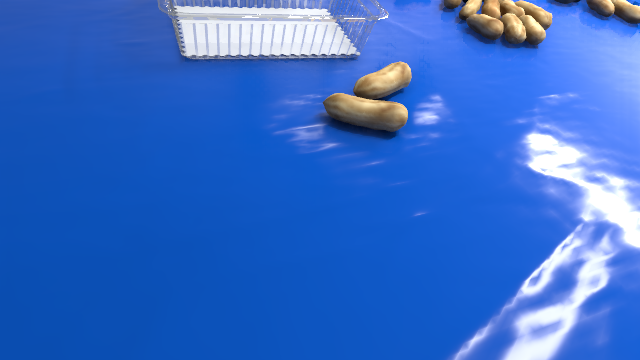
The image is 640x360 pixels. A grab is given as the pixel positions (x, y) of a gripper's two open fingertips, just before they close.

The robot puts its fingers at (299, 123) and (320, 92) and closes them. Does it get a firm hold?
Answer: No

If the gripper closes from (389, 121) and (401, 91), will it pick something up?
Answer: No

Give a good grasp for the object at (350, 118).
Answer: [[311, 107], [416, 127]]

